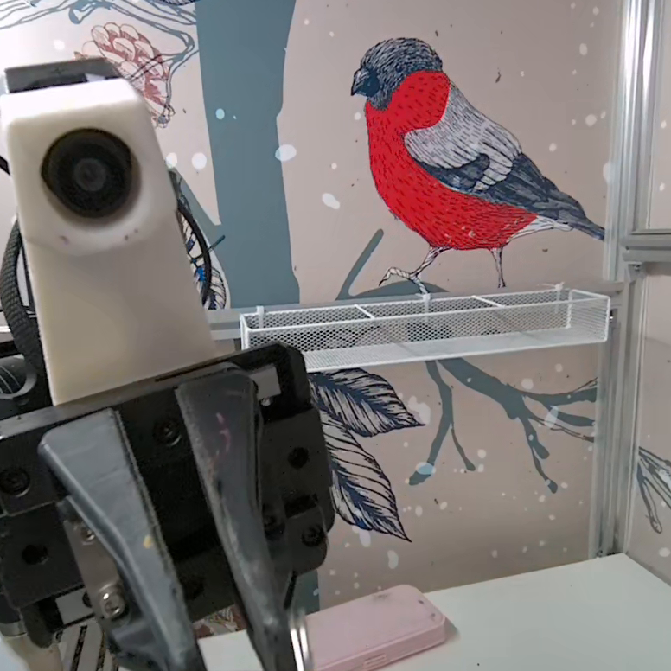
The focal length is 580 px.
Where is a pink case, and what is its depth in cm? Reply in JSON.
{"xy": [389, 624], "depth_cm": 68.8}
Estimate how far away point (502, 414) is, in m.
0.844
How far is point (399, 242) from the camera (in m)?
0.757
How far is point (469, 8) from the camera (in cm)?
71.5
